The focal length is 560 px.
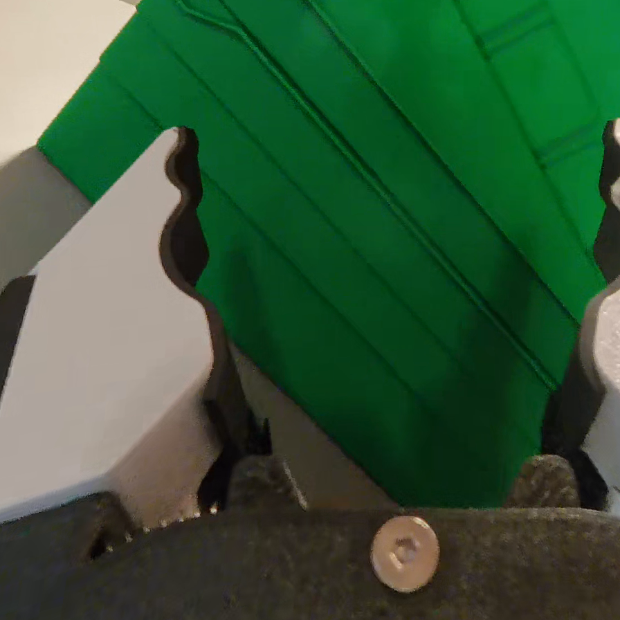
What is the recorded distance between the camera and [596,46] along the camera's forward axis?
0.155 m

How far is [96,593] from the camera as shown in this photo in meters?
0.059

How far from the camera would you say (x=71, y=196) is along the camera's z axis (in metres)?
0.240

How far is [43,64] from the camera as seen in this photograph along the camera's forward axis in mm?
268

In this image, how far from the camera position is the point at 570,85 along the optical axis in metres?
0.165

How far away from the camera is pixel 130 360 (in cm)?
8.1

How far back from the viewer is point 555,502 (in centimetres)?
6.0

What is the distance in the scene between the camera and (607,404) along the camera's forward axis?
67mm
